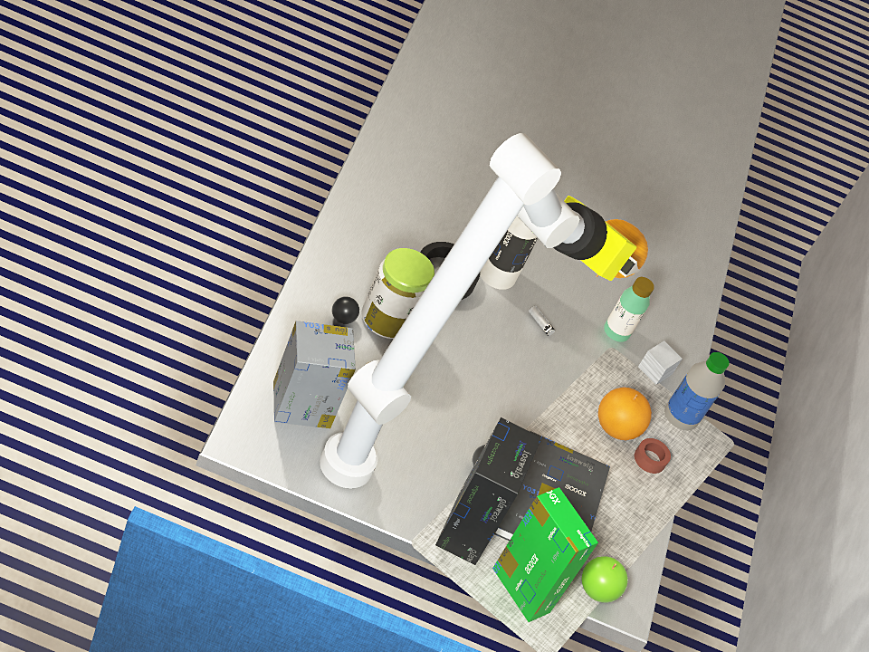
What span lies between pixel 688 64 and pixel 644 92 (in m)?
0.15

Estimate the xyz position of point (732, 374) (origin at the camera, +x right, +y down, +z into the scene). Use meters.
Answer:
(0.624, 0.101, 3.455)

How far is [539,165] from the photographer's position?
1849mm

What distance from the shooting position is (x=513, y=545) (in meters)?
2.13

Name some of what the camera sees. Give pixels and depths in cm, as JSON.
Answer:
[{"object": "ball", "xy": [345, 310], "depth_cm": 235.0}, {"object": "cube", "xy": [660, 362], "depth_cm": 246.4}]

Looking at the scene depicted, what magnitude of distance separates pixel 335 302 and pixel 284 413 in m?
0.22

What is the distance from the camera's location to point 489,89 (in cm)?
281.7

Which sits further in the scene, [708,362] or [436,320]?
[708,362]

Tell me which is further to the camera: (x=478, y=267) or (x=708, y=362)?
(x=708, y=362)

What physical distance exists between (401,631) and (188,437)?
4.275 ft

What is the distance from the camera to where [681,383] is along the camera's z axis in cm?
241.8

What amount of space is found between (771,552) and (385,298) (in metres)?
1.09

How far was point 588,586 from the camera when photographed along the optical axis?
2172mm

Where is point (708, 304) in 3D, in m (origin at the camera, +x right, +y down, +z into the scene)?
(0.437, -0.034, 2.636)

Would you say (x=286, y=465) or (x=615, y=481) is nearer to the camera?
(x=286, y=465)

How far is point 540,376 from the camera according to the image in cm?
243.0

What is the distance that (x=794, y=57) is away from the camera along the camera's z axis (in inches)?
167.91

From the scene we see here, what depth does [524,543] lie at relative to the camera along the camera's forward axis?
2.11 meters
